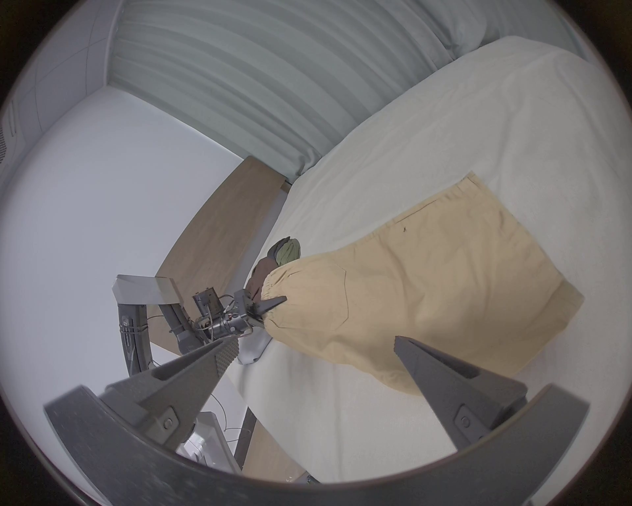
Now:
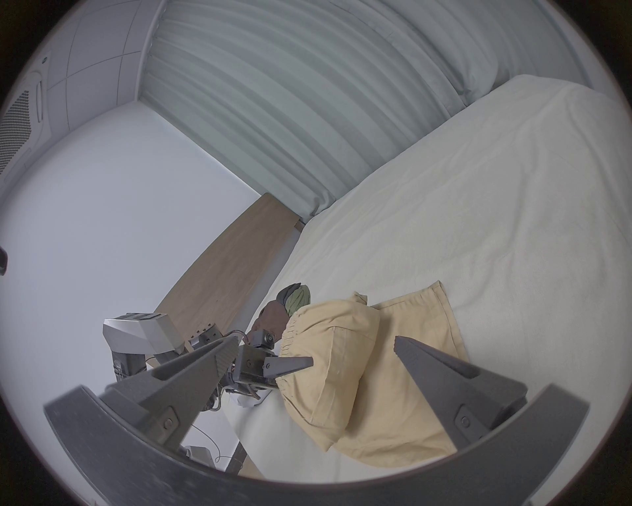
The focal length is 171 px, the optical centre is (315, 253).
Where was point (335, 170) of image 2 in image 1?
[319, 125]
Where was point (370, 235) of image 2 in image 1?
[356, 180]
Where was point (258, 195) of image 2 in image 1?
[240, 159]
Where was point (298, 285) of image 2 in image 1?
[287, 239]
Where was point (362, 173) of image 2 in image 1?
[347, 126]
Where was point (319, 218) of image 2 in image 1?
[306, 176]
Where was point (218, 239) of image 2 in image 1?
[204, 207]
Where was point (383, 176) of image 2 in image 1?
[369, 127]
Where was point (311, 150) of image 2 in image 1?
[292, 107]
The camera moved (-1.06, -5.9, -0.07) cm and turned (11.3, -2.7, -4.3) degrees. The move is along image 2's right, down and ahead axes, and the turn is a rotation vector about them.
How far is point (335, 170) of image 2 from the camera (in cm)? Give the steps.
Match in image 1: (319, 125)
Lens distortion: too large to triangulate
Depth ≈ 118.0 cm
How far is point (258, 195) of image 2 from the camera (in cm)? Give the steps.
Match in image 1: (240, 159)
Lens distortion: too large to triangulate
Depth ≈ 147.2 cm
